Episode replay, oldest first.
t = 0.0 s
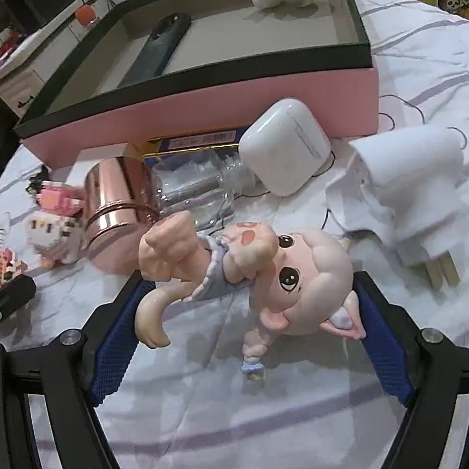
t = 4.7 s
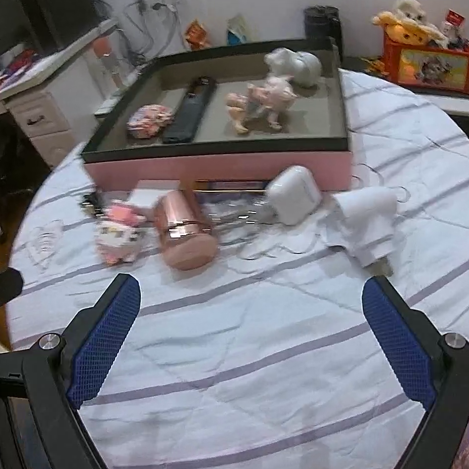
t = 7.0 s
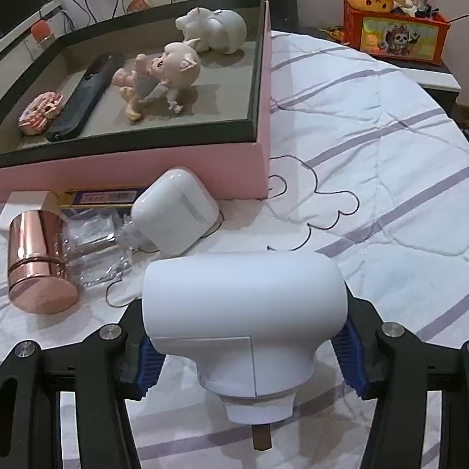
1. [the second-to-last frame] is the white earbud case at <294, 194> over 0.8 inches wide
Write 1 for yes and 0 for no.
1
